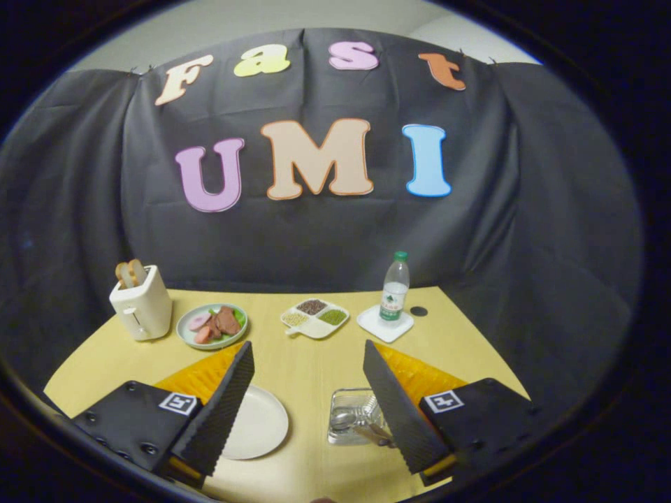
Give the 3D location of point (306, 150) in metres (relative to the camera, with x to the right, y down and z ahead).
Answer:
(-0.083, -0.364, 0.651)

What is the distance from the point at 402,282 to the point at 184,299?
2.362 ft

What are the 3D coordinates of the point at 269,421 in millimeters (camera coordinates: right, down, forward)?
(-104, 336, 276)

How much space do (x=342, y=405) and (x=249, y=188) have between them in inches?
28.69

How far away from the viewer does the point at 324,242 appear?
29.82 inches

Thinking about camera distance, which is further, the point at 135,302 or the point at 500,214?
the point at 500,214

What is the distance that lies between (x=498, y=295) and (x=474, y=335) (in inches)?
14.21

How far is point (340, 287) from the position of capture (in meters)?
0.822

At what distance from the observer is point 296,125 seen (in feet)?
2.026

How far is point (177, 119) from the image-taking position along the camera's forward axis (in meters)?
0.567

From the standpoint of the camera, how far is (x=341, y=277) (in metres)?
0.807

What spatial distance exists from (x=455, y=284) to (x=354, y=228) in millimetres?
449

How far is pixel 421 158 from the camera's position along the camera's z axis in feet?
2.131

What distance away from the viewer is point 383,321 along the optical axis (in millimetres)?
562

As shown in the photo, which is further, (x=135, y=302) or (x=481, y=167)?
(x=481, y=167)

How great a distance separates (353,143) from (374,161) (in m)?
0.091

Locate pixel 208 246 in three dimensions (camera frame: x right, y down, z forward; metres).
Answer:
(-0.466, -0.023, 0.755)

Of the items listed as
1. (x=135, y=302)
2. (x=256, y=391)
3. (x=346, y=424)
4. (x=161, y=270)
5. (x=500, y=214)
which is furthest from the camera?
(x=161, y=270)

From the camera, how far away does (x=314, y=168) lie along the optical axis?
26.52 inches

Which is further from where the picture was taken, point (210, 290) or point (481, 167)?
point (210, 290)

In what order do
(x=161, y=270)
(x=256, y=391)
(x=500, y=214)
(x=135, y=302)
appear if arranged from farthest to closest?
1. (x=161, y=270)
2. (x=500, y=214)
3. (x=135, y=302)
4. (x=256, y=391)

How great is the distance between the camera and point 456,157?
25.21 inches

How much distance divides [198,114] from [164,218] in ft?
1.577
